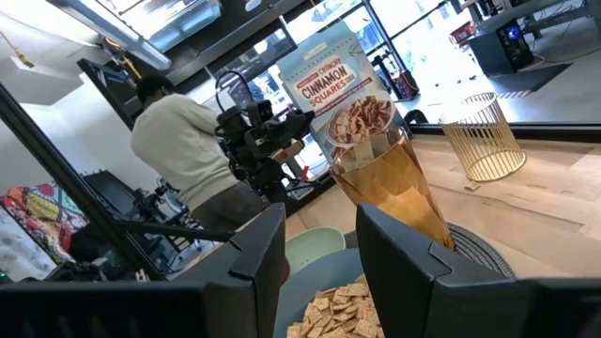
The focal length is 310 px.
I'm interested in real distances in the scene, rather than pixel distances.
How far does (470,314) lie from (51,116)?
452.6 centimetres

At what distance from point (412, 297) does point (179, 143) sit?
127.6 centimetres

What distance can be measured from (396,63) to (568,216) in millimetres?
4079

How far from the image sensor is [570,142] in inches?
15.50

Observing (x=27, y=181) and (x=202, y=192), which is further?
(x=27, y=181)

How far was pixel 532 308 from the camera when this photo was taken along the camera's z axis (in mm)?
38

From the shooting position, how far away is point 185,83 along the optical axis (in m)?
3.90

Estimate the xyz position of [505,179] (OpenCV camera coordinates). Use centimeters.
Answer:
(27.2, 1.3, 40.4)

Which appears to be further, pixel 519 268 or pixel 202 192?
pixel 202 192

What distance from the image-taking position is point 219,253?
69 mm

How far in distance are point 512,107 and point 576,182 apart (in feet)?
10.06

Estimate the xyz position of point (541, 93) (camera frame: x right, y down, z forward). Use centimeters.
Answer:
(215.9, -68.9, 272.0)

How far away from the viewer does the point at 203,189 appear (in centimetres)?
122.6

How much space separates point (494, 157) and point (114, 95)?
13.224 ft

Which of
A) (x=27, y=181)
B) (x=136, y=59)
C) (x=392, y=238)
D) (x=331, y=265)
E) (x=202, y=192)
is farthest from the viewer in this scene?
(x=136, y=59)

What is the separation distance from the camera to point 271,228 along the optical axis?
0.08 metres

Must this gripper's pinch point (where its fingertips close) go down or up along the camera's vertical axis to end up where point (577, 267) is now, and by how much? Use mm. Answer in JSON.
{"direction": "down", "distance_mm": 63}

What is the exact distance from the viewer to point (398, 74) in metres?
4.01

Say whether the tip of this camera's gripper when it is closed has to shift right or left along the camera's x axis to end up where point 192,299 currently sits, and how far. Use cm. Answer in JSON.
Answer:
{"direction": "left", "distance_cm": 2.3}

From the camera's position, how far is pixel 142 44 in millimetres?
3269

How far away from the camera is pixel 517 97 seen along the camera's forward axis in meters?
2.92

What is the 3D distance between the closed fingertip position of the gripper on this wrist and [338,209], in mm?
535

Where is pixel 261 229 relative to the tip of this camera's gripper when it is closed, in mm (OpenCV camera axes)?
(-21, -3, -27)

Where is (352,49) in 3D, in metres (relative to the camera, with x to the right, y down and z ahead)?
(0.123, -0.289, 0.730)

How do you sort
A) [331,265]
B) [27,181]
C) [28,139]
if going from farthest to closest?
[27,181] → [28,139] → [331,265]

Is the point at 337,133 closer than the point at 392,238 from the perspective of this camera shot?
No

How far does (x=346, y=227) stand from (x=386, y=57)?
391.3 cm
